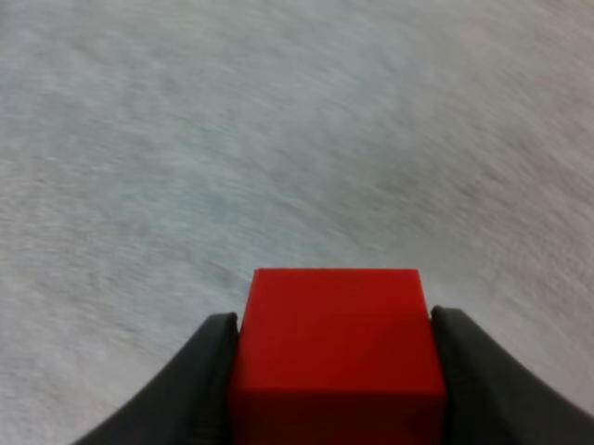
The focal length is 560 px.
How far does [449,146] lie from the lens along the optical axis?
0.312 metres

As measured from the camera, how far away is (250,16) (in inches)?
12.55

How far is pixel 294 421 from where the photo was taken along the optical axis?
104mm

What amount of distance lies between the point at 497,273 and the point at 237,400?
0.793 feet

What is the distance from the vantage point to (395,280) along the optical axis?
13.1 centimetres

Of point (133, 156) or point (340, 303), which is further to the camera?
point (133, 156)

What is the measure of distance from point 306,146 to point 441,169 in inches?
2.98

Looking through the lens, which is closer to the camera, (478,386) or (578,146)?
(478,386)

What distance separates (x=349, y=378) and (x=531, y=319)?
0.239 meters

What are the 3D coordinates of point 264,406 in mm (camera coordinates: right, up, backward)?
(-7, -32, -102)

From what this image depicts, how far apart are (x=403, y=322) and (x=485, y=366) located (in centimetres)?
2.8

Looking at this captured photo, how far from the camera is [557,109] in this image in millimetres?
305

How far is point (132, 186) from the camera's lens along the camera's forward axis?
329 millimetres

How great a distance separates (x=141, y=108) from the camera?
0.327 m

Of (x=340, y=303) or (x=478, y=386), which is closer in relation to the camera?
(x=478, y=386)

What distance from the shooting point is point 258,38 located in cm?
31.9

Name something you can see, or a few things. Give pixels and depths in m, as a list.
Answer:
- red cube (336,348): 0.111 m

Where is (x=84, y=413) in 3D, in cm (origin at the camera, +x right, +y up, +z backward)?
(-13.0, -10.9, -33.9)
